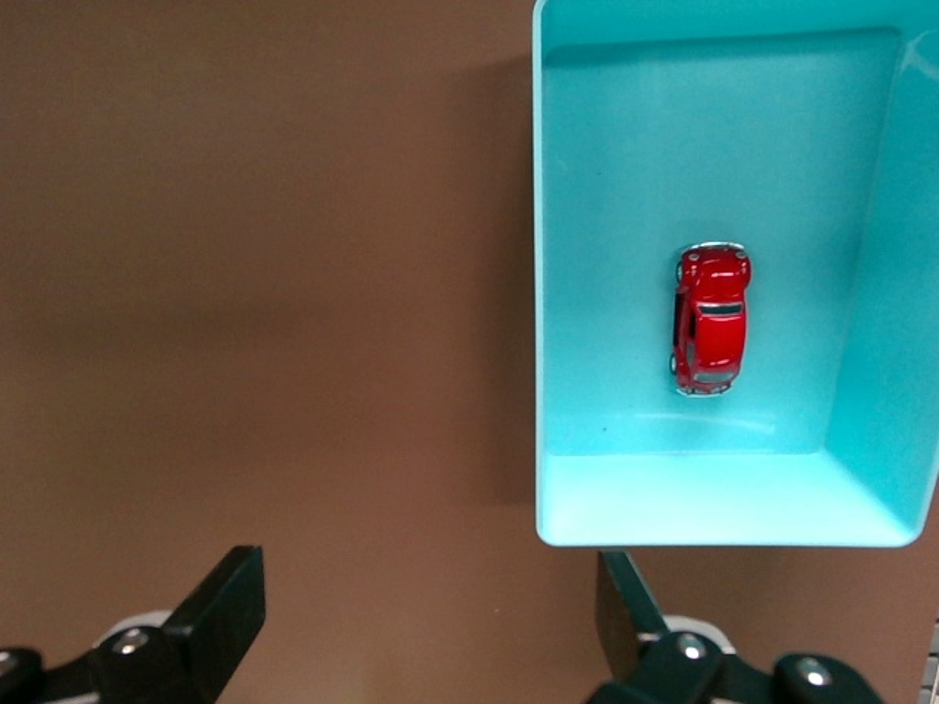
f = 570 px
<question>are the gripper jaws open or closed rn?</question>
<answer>open, wide apart</answer>
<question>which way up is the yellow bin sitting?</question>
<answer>The bin is turquoise, not yellow, and it's sitting with its open side up.</answer>
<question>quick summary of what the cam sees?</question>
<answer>A red toy car lies in a turquoise plastic bin on a brown surface, with two black gripper fingers at the bottom of the frame.</answer>
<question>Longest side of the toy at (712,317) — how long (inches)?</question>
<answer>The object referred to as the toy at (712,317) is roughly 4.3 in long.</answer>
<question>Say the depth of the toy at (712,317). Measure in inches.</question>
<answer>The range from the camera to the toy at (712,317) is 15.2 in.</answer>
